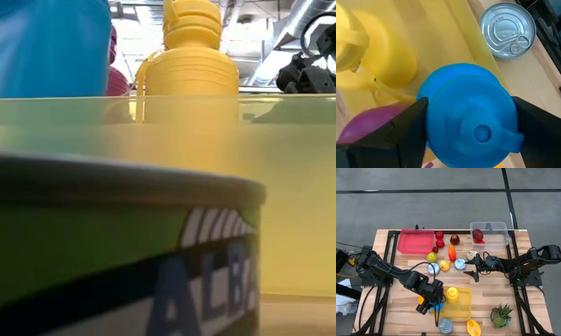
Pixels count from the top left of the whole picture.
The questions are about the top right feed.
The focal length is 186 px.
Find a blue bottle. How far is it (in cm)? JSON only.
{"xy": [468, 116], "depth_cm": 7.7}
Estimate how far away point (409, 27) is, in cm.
29.6
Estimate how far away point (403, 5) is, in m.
0.299
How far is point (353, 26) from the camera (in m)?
0.114
